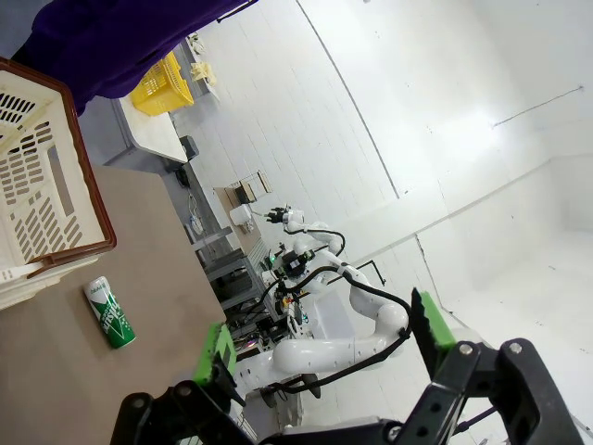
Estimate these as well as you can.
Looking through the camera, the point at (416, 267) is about 178 in away.
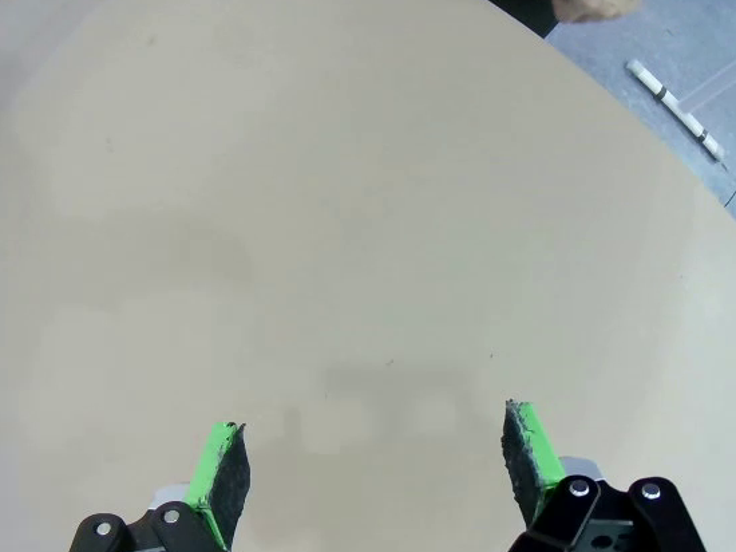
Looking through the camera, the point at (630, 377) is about 11 in away.
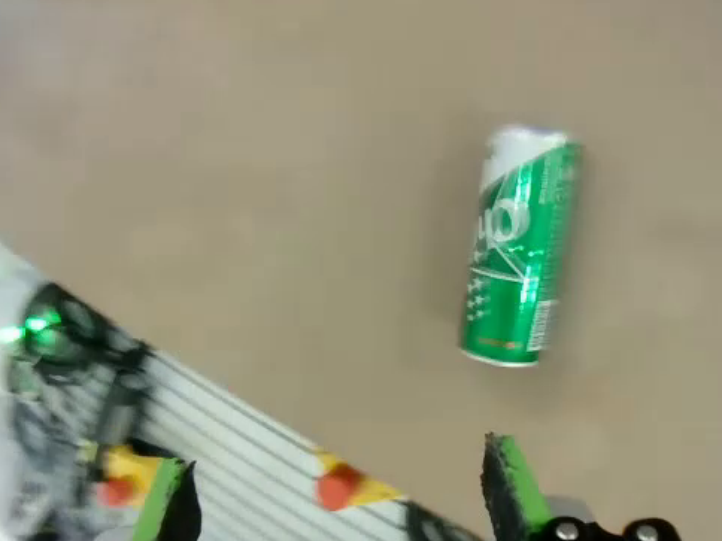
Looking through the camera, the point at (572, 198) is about 12 in away.
